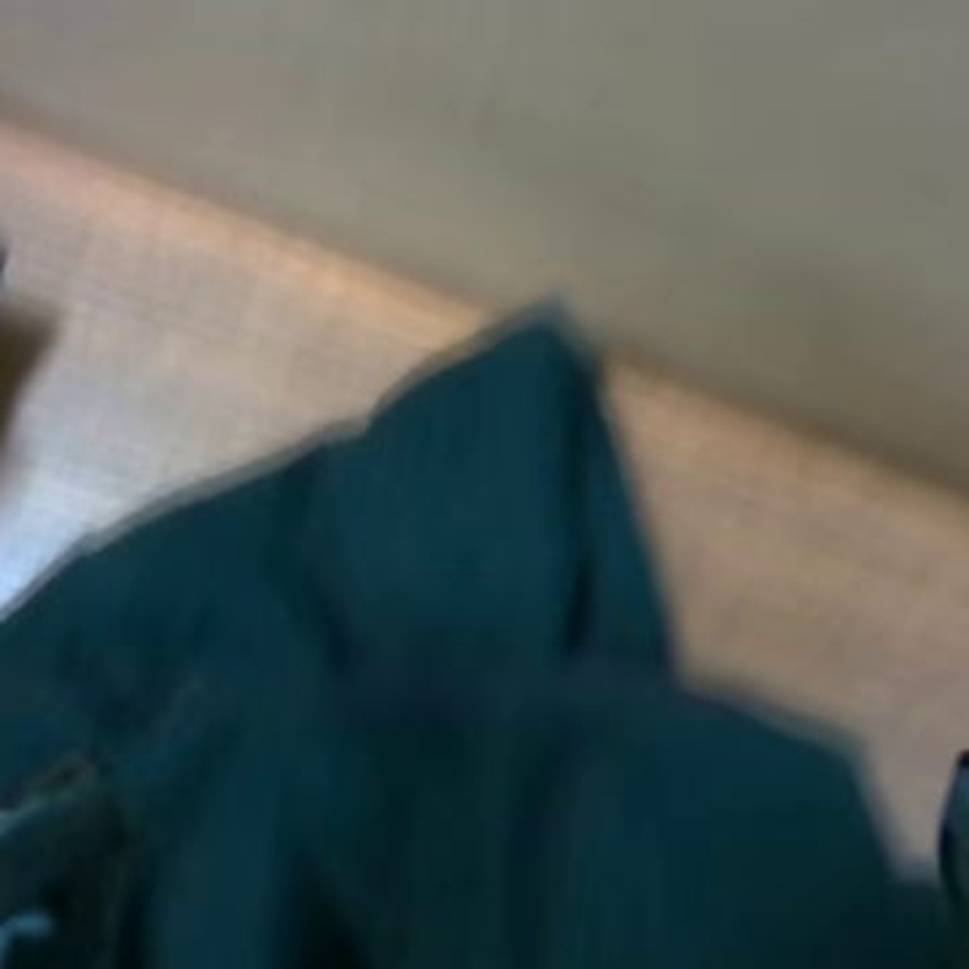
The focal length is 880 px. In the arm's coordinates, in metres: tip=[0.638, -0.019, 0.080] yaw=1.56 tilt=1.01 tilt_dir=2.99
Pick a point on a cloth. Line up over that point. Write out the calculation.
Cloth: pixel (318, 741)
Where the gripper would land: (445, 875)
Gap right in the image ≈ -0.025 m
Gap up in the image ≈ 0.022 m
Image right, in the arm's axes = (cos(yaw), sin(yaw)) = (cos(1.56), sin(1.56)) = (0.011, 1.000)
Image up, in the arm's axes = (-sin(yaw), cos(yaw)) = (-1.000, 0.011)
Move = gap right · image right + gap up · image up = -0.025 · (0.011, 1.000) + 0.022 · (-1.000, 0.011) = (-0.022, -0.025) m
New position = tip + move = (0.638, -0.019) + (-0.022, -0.025) = (0.616, -0.044) m
Distance to move = √((-0.022)² + (-0.025)²) = 0.033 m
Lined up before the move (within 0.02 m)? 0.033 ≥ 0.02, so no
